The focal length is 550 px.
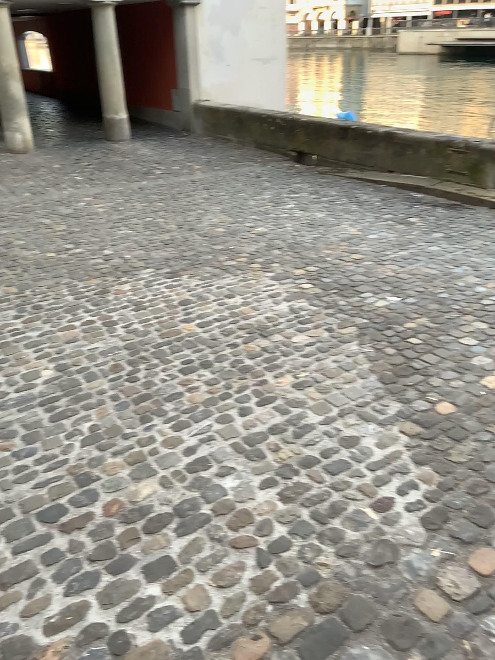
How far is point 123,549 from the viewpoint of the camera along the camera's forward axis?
72.0 inches

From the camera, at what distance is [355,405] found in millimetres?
2588

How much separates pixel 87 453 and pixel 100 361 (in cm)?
77

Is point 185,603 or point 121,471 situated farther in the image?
point 121,471

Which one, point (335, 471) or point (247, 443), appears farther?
point (247, 443)

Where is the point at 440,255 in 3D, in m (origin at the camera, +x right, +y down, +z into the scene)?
(1.58, -0.60, 4.52)

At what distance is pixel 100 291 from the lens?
380cm

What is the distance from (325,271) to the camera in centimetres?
420

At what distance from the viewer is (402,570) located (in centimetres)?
174

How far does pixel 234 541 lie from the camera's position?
1852mm

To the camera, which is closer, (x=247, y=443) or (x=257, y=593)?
(x=257, y=593)

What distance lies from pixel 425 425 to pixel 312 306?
1339 mm

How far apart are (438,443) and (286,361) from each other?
0.93 meters

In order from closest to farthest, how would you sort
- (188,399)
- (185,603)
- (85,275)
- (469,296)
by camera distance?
(185,603) < (188,399) < (469,296) < (85,275)

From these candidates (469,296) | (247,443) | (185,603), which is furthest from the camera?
(469,296)

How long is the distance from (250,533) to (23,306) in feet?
7.79

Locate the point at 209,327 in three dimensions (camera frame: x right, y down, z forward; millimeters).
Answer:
(-239, -4, 3316)

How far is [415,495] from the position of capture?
2039mm

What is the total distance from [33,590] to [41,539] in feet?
0.66

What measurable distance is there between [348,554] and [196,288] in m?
2.39

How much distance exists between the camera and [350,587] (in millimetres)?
1686

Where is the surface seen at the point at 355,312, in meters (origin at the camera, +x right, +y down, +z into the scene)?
(0.69, -0.10, 3.52)

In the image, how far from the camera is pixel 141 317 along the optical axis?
11.3 feet
